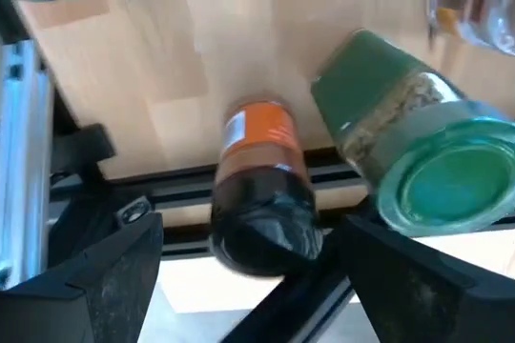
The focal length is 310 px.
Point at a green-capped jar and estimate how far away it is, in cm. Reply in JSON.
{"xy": [429, 143], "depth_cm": 10.1}
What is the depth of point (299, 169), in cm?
14.7
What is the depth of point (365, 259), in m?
0.088
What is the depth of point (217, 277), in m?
0.294
